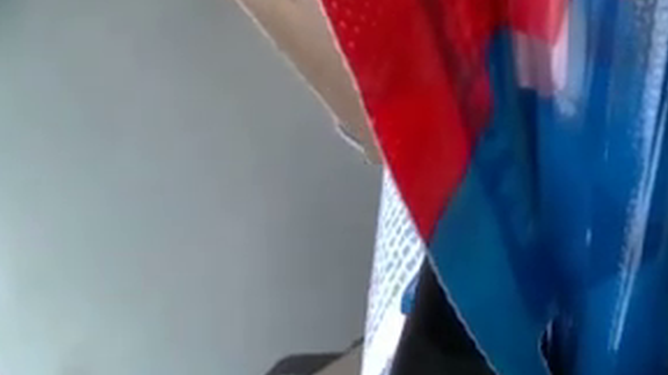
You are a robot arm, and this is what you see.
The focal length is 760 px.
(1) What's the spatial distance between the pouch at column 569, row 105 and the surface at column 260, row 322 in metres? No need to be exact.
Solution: Around 1.3 meters.
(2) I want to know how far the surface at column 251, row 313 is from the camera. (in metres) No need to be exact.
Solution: Around 1.3 meters.
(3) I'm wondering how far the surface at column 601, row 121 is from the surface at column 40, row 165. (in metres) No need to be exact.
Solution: Around 1.7 meters.
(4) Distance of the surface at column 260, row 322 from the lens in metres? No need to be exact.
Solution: Around 1.3 meters.
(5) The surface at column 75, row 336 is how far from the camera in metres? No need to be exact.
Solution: Around 1.5 meters.
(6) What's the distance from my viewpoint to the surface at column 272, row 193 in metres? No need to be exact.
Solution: Around 1.4 meters.
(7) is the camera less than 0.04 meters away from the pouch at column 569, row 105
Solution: No.
